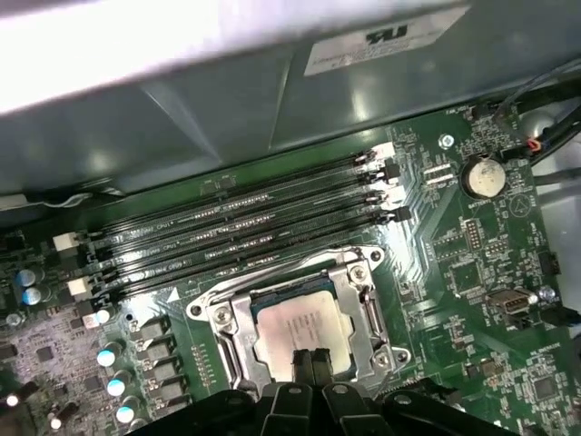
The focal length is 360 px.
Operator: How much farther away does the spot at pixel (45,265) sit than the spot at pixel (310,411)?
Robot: 8 centimeters
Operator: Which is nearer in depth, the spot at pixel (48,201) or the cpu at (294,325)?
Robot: The spot at pixel (48,201)
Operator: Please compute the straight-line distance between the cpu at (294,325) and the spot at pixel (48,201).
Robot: 12 centimeters
